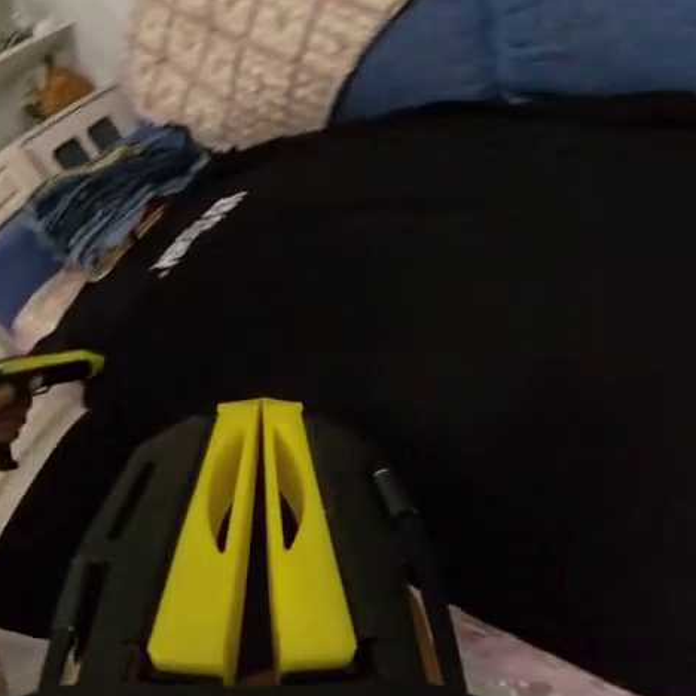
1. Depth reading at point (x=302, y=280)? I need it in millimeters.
about 471 millimetres
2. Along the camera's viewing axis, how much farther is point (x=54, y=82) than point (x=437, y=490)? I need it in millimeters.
about 1170 millimetres
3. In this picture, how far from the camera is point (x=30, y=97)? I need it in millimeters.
about 1674 millimetres
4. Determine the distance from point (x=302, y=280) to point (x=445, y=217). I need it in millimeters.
about 173 millimetres
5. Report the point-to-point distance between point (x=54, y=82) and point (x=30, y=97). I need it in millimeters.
about 498 millimetres
